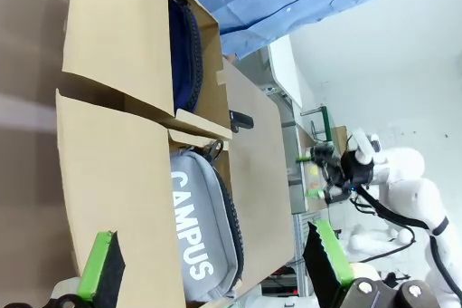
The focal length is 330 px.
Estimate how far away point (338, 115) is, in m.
3.264
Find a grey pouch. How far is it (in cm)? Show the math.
Location: (202, 227)
Edges: (198, 151), (217, 299)
Apparent size = √((217 - 198)² + (299 - 151)²) = 149 px
True size ≈ 18.9 cm
Distance = focal length · true size / apparent size = 330 · 18.9 / 149 = 41.9 cm
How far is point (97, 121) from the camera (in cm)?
25.3
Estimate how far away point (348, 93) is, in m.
3.217
